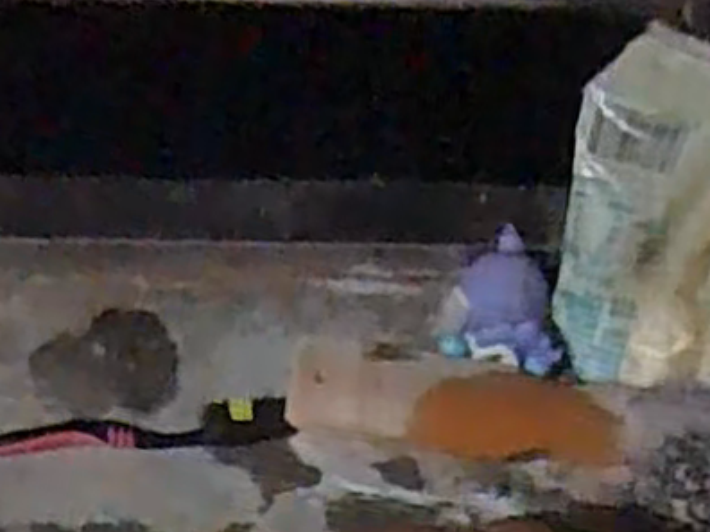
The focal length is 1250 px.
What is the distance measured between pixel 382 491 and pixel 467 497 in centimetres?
3.2

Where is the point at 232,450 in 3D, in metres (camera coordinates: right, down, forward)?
(-0.044, 0.067, 0.453)

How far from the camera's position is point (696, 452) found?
44.1cm

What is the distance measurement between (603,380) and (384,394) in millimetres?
86

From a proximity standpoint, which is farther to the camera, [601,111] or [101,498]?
[601,111]

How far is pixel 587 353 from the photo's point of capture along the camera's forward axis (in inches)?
19.55

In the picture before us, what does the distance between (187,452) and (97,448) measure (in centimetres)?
3.3

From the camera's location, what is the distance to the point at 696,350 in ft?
1.605

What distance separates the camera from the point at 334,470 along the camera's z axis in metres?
0.460

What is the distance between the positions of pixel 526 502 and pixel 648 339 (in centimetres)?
7.7

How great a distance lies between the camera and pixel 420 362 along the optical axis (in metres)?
0.482

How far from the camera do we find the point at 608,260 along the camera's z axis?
0.487 meters

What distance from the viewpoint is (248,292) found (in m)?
0.498

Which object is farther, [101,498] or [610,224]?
[610,224]

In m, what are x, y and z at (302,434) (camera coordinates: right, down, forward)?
(-0.020, 0.062, 0.464)

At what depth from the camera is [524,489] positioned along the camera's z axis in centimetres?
47.2

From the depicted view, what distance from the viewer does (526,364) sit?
1.610 feet

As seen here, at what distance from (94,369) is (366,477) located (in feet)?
0.365

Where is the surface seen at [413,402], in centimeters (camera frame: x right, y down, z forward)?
(2.1, 5.1, 47.4)

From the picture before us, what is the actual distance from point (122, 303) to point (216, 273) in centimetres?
3.9
